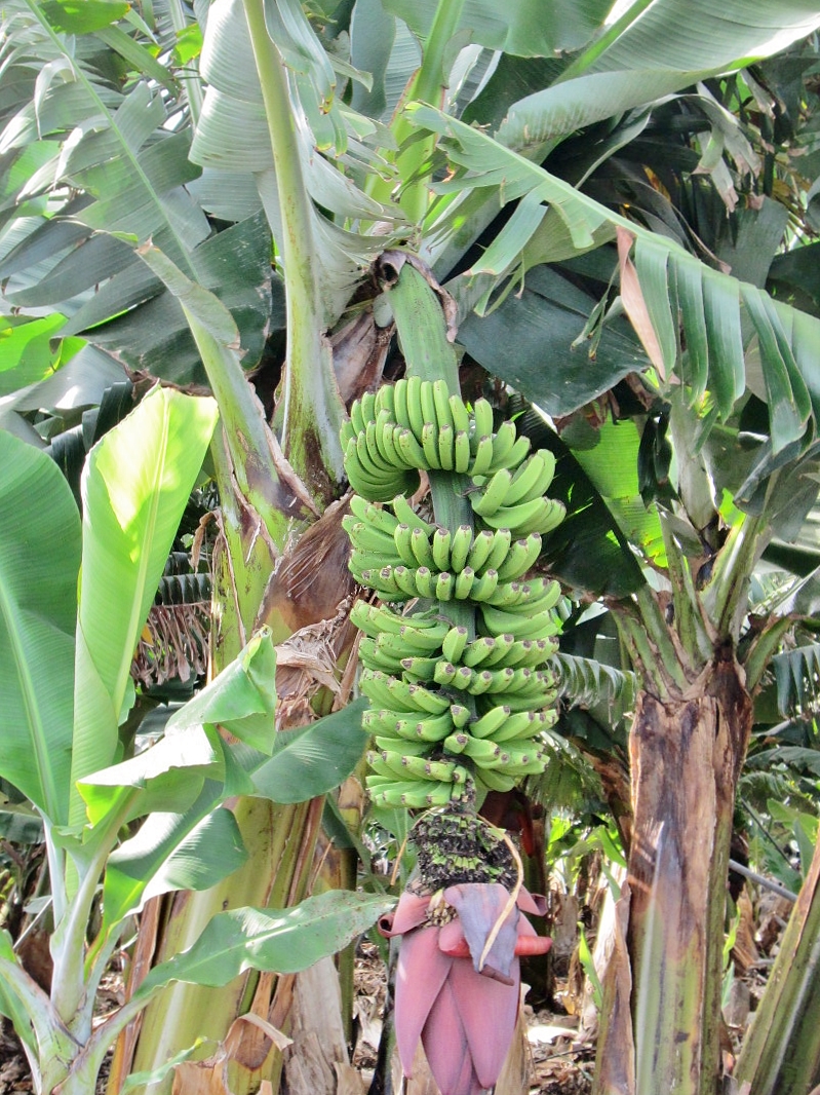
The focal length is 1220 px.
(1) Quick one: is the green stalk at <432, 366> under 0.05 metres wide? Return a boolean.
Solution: false
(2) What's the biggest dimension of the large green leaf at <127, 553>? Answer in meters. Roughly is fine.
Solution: about 0.7 metres
